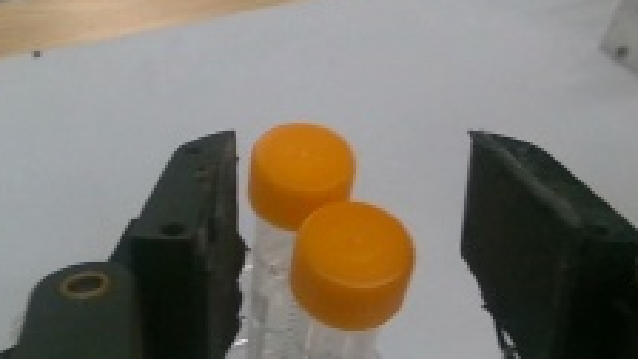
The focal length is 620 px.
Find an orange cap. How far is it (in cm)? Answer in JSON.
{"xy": [351, 263], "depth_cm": 10.2}
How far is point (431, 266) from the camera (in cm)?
25.9
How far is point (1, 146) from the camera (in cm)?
28.8
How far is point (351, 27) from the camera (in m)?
0.392
